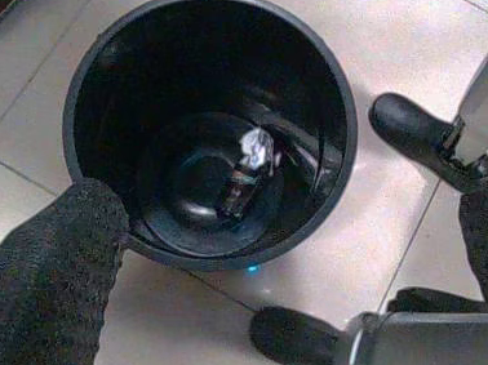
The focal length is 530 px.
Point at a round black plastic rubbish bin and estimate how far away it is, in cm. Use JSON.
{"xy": [195, 127], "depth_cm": 71.5}
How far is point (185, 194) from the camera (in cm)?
70.2
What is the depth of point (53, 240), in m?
0.074
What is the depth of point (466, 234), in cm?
10.9
